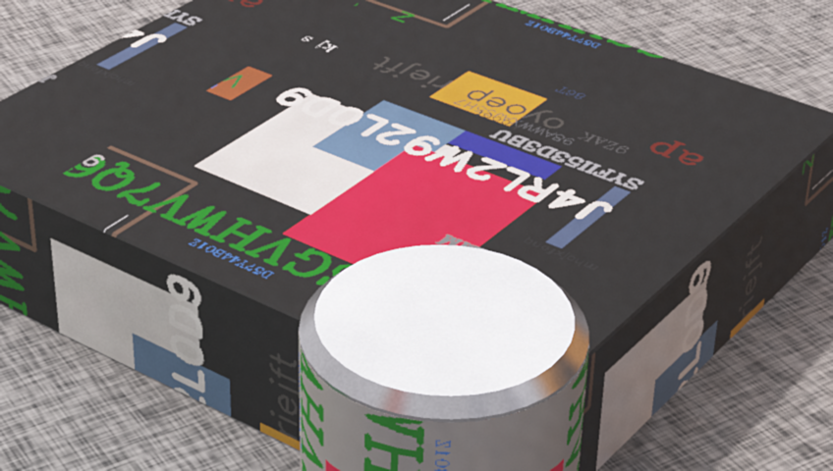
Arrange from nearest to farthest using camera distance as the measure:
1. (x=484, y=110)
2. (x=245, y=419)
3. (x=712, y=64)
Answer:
(x=245, y=419), (x=484, y=110), (x=712, y=64)

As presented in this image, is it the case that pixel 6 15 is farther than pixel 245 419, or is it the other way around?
pixel 6 15

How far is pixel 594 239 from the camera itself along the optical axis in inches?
24.98

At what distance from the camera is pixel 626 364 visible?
1.994 feet

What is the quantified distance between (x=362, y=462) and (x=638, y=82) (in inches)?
11.15

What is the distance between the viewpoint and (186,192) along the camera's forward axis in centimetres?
65.3

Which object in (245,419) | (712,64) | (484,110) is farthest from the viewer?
(712,64)

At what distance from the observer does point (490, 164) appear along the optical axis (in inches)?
26.50

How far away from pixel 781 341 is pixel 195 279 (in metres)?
0.207

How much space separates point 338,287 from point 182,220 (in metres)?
0.145

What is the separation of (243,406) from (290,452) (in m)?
0.022

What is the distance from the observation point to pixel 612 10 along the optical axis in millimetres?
894

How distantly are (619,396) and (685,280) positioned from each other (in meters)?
0.044

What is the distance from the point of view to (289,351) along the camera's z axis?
23.78 inches

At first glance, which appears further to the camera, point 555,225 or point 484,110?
point 484,110

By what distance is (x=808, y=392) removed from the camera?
0.656m

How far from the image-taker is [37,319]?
0.677 m

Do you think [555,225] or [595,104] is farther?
[595,104]

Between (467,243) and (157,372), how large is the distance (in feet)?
0.368

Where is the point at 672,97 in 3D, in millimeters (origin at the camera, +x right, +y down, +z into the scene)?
(94, -50, 716)

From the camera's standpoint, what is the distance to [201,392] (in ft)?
2.099

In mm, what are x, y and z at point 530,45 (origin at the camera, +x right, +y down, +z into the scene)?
(44, -73, 748)

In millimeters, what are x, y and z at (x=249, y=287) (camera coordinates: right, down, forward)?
(-52, 16, 607)
